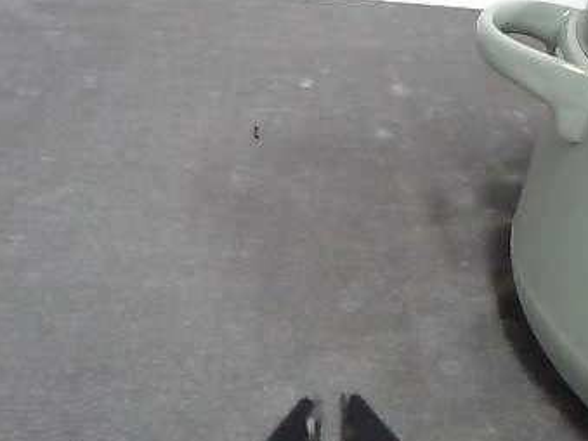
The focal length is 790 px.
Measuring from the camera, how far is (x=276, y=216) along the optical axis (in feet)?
1.293

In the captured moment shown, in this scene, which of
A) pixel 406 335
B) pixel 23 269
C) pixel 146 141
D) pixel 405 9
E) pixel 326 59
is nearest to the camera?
pixel 406 335

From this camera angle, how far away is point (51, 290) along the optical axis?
33.3 centimetres

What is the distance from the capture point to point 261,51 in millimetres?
589

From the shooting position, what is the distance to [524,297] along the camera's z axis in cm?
30.6

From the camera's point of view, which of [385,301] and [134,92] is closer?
[385,301]

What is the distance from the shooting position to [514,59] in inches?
10.40

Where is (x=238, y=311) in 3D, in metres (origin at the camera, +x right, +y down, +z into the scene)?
(-0.023, 0.038, 0.329)

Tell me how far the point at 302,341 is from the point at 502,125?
257mm

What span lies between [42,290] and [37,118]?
0.165 m

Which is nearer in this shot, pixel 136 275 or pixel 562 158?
pixel 562 158

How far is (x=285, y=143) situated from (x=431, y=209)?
10.2 cm

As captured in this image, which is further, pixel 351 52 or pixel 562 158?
pixel 351 52

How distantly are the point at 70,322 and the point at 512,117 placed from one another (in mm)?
327

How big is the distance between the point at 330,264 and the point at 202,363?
0.086 metres

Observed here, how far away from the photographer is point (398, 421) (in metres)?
0.281

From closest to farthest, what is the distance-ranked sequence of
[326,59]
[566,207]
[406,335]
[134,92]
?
[566,207] < [406,335] < [134,92] < [326,59]

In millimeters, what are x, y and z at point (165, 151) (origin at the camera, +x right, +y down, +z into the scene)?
(-71, -38, 443)

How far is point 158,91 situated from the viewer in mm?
513

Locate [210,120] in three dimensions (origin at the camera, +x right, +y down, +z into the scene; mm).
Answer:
(-50, -61, 483)

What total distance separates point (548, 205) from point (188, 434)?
6.03 inches

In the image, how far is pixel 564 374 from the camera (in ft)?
0.924

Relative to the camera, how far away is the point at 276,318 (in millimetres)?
326
